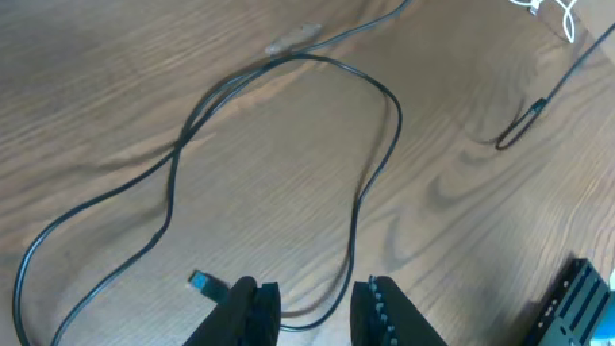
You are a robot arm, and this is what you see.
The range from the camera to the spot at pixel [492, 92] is 588 mm.
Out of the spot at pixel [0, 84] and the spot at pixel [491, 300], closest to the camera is the spot at pixel [0, 84].
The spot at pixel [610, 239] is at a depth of 608 mm.
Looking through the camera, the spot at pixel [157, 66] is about 419 mm away.
